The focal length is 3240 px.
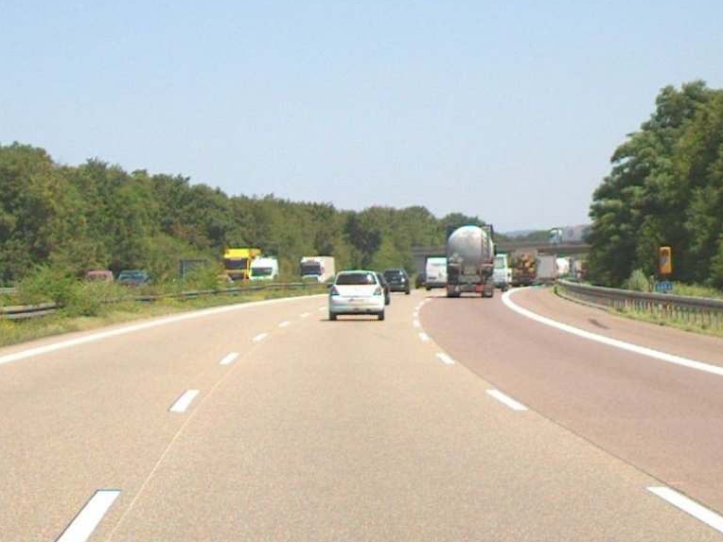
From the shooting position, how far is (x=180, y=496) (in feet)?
72.9

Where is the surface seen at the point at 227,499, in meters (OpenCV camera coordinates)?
(-0.89, 1.51, 21.54)

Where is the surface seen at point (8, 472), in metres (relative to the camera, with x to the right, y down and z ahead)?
(-2.69, 1.53, 24.74)

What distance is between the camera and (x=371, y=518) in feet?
65.7

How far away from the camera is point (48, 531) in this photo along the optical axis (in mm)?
19068

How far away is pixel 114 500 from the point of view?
21241mm

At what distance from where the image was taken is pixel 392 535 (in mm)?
18746

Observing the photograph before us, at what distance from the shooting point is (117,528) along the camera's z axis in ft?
63.5

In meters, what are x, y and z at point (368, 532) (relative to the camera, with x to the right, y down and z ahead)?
(0.04, 1.54, 19.22)

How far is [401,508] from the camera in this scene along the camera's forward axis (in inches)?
828

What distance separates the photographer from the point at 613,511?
67.5ft

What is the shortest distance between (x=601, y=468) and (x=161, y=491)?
4.28 metres

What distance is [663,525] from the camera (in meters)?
19.6
